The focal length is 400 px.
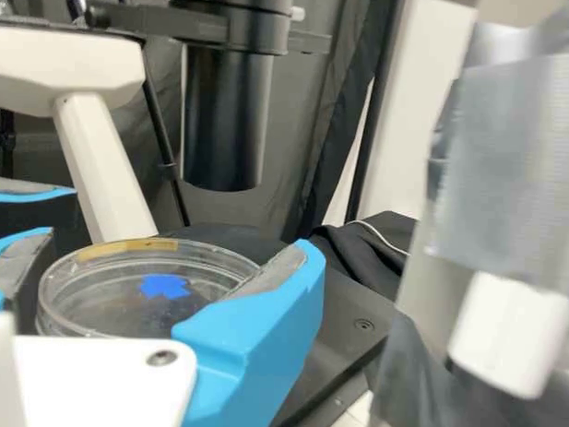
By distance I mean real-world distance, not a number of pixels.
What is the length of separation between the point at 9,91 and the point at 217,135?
225mm

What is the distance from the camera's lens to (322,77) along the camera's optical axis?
100.8 cm

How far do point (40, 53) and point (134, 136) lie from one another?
532mm

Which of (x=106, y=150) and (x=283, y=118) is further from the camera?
(x=283, y=118)

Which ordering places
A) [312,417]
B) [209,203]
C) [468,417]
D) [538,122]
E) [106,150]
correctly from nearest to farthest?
[538,122], [468,417], [312,417], [106,150], [209,203]

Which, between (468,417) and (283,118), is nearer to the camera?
(468,417)

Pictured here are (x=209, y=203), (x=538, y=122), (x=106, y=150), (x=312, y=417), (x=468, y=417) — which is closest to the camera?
(x=538, y=122)

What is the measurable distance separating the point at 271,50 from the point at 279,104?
801 millimetres

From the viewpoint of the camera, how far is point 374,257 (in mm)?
758

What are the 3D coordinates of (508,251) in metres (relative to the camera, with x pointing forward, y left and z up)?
(0.093, -0.052, -0.009)

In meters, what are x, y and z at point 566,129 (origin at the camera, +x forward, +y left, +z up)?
(0.085, -0.060, 0.018)

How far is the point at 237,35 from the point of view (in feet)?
0.590

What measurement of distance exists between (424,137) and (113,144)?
80.6 centimetres

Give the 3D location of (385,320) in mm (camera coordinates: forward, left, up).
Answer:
(258, -64, -69)

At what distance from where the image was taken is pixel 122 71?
371 mm

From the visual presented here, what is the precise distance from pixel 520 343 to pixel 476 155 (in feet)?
0.147

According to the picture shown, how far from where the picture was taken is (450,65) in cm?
90.5

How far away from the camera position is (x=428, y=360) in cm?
13.7

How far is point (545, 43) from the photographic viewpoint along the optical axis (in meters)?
0.092

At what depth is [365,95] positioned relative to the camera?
3.277 ft

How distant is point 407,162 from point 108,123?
81.4 centimetres

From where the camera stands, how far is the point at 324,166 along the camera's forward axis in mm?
1093

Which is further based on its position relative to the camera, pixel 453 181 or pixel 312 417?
pixel 312 417
